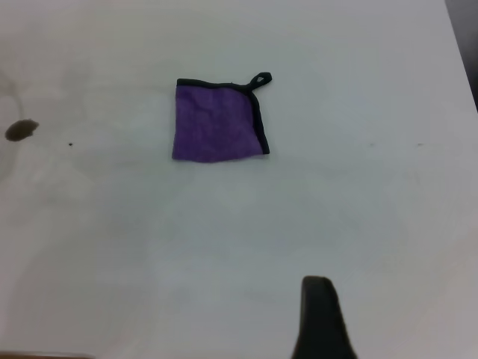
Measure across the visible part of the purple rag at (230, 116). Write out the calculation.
Physical span ≈ 10.6 cm
Endpoints: (176, 115), (261, 118)
Span in the image = √((261 - 176)² + (118 - 115)²) = 85 px
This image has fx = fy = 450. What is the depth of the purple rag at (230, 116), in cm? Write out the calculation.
Distance = focal length · physical span / span in the image = 450 · 10.6 / 85 = 56.1 cm
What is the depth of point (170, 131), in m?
0.571
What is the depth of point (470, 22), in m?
0.824
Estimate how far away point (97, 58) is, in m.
0.627
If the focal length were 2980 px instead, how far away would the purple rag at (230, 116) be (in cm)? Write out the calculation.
Distance = focal length · physical span / span in the image = 2980 · 10.6 / 85 = 371.6 cm
